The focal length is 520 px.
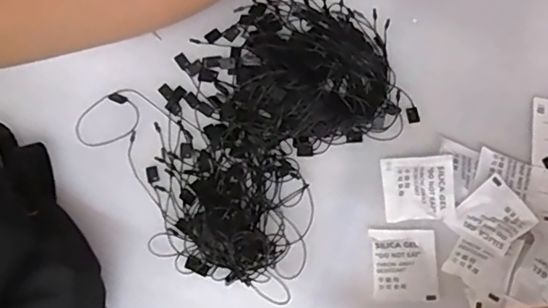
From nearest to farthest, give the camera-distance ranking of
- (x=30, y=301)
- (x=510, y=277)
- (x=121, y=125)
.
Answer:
(x=30, y=301) < (x=510, y=277) < (x=121, y=125)

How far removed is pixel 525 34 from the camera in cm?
36.4

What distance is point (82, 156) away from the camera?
0.335 m

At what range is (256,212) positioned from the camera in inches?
12.59

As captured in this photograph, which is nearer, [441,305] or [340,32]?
[441,305]

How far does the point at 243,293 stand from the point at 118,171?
0.359 feet

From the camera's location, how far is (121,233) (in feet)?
1.055

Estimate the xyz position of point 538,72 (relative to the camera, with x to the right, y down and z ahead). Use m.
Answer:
(0.179, -0.055, 0.355)

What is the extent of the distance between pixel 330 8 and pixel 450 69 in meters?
0.090

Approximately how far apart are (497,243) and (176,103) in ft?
0.703

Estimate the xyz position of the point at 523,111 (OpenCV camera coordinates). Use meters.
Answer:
(0.164, -0.028, 0.345)

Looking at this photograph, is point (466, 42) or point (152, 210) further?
point (466, 42)

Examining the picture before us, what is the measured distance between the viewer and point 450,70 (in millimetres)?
354

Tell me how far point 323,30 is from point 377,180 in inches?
4.12

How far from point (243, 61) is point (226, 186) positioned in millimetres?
84

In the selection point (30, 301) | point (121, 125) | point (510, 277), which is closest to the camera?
point (30, 301)

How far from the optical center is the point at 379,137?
336mm

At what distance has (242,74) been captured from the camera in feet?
1.129

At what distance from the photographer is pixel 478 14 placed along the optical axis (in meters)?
0.368

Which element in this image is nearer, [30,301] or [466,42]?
[30,301]

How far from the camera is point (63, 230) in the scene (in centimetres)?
29.9

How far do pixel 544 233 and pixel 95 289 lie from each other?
26.3cm

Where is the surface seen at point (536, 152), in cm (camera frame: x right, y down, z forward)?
(16.8, -0.1, 33.5)
